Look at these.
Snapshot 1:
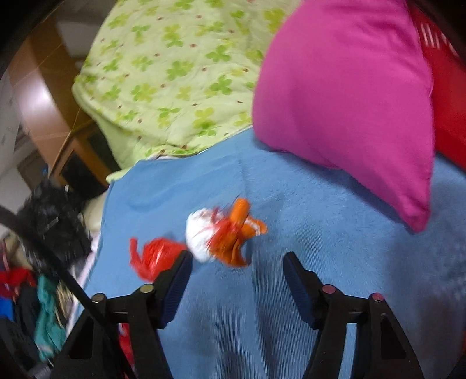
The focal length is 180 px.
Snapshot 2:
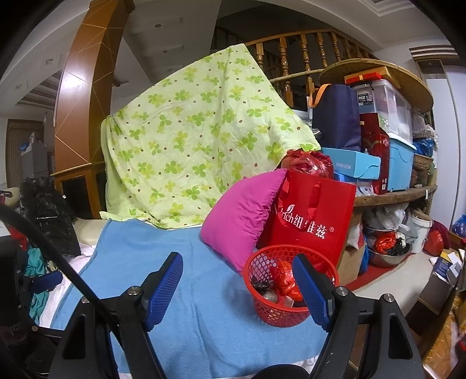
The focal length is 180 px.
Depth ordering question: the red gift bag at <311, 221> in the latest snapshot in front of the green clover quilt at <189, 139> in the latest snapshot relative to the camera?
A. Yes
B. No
A. Yes
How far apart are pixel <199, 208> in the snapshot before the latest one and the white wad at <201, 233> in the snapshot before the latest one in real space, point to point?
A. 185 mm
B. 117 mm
B. 117 mm
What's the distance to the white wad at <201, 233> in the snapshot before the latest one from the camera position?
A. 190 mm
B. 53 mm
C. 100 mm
A. 190 mm
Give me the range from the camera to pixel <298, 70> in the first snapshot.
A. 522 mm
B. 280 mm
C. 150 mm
C. 150 mm
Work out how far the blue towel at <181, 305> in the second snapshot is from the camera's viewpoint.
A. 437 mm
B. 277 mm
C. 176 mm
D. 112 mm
A. 437 mm
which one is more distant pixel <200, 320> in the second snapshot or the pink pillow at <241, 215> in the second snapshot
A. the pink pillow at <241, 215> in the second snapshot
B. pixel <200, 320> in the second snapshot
A. the pink pillow at <241, 215> in the second snapshot
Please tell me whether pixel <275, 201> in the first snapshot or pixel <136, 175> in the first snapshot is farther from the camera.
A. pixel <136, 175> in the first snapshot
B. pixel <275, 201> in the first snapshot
A. pixel <136, 175> in the first snapshot
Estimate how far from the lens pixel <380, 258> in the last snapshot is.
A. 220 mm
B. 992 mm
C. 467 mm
B. 992 mm
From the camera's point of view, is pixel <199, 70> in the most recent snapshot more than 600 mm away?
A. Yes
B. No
A. Yes
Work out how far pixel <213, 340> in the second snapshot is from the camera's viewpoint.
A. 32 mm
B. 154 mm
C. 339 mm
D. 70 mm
C. 339 mm
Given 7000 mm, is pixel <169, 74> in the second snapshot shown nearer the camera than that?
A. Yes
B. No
A. Yes
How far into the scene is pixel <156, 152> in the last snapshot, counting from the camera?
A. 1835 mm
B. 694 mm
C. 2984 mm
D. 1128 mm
D. 1128 mm
